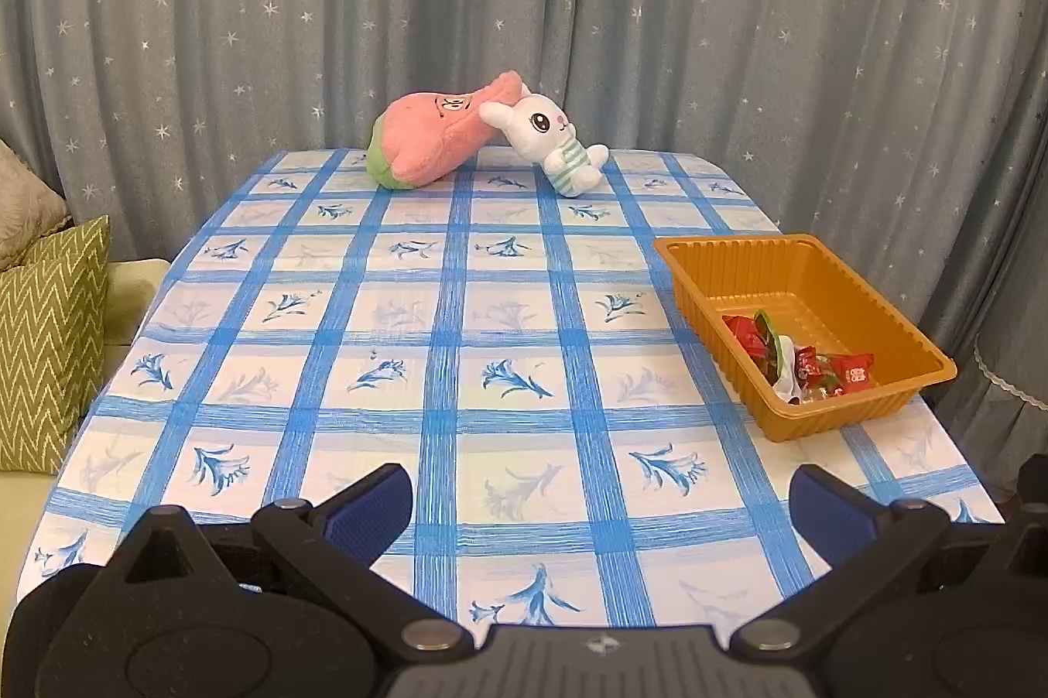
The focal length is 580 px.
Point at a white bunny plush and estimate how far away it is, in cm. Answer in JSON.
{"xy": [537, 127], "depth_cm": 73.4}
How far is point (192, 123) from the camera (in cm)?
84.4
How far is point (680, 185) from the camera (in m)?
0.893
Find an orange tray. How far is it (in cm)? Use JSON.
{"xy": [816, 302], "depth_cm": 62.7}
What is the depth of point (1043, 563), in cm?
6.8
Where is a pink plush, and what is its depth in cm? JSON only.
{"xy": [425, 134], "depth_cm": 71.9}
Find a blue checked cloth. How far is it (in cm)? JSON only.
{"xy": [490, 333], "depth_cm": 54.1}
